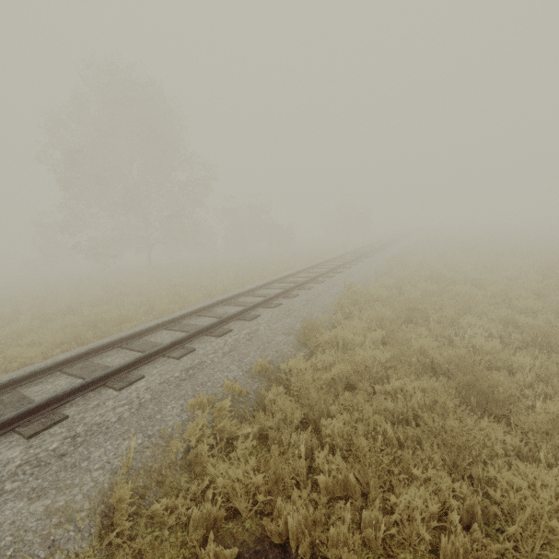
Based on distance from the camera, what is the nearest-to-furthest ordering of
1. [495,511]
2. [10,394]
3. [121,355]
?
1. [495,511]
2. [10,394]
3. [121,355]

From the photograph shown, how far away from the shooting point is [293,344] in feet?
22.4

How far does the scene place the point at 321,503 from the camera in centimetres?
307

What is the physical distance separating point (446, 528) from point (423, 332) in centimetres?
451

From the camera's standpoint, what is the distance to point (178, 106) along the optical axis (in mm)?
28928

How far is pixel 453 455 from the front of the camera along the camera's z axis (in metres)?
3.41

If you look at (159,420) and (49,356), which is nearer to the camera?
(159,420)

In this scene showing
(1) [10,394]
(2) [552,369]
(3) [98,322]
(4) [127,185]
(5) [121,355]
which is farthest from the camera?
(4) [127,185]

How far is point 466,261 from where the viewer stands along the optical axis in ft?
51.6

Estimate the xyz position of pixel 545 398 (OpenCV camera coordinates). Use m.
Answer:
(4.10, 1.83, 4.51)

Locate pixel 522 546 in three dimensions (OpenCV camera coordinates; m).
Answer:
(2.18, 2.40, 2.63)

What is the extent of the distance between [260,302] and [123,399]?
493 cm

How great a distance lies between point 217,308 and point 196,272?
44.3 ft

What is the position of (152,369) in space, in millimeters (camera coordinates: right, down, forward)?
(-2399, 1709, 5587)

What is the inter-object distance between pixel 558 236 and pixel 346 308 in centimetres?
2521

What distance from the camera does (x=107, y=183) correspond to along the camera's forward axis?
76.9ft

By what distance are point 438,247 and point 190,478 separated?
2256 centimetres

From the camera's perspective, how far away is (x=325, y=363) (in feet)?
19.1

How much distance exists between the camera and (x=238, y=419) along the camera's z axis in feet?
15.1

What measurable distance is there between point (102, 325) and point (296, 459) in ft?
27.3

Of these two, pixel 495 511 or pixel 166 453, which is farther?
pixel 166 453

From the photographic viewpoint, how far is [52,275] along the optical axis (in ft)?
98.9

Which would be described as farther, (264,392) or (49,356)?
(49,356)
